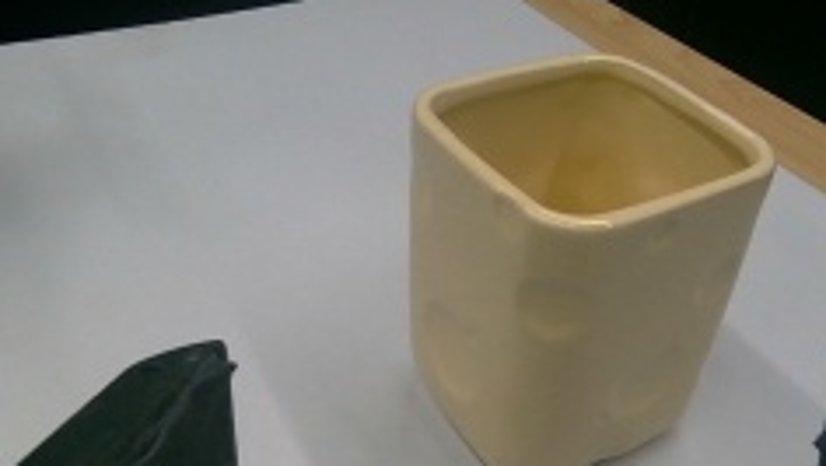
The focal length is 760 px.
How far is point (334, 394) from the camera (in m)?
0.279
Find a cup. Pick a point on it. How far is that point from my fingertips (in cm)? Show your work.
Where the fingertips would meet: at (520, 391), depth ≈ 11.2 cm
Cup: at (589, 180), depth ≈ 26.3 cm
Forward = object depth - fingertip depth = 26.3 - 11.2 = 15.1 cm
Right of the fingertips ≈ 3.6 cm
Down from the fingertips ≈ -6.2 cm
Distance = sqrt(forward^2 + right^2 + down^2) = sqrt(15.1^2 + 3.6^2 + (-6.2)^2) = 16.7 cm
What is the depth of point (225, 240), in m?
0.344
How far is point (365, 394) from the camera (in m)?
0.280
